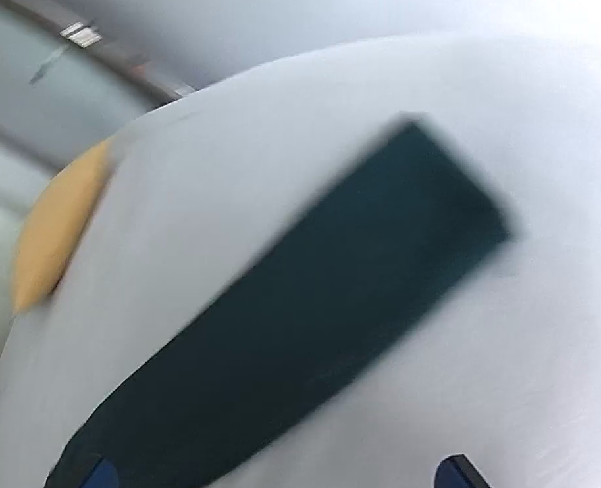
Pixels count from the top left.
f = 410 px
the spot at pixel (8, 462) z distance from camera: 61 cm
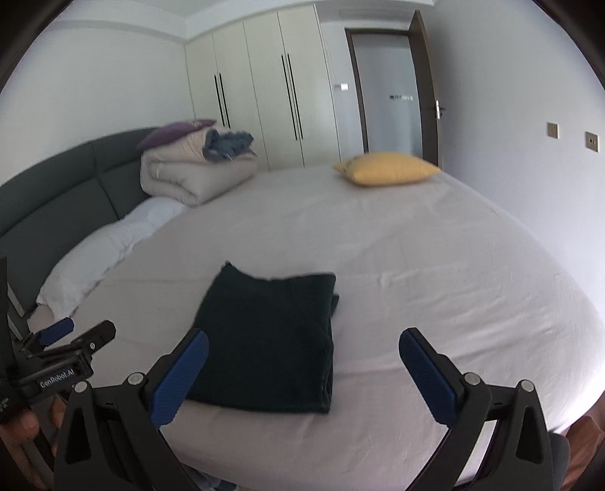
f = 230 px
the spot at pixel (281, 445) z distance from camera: 21 cm
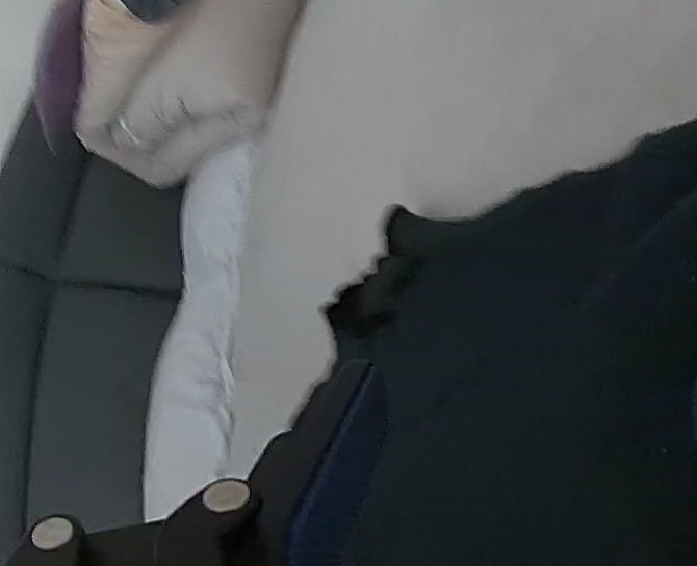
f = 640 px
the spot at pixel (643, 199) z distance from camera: 15 cm
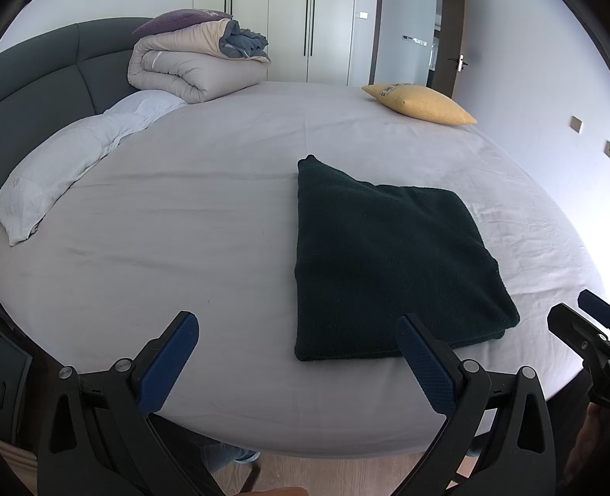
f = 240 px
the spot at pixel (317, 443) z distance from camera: 13 cm
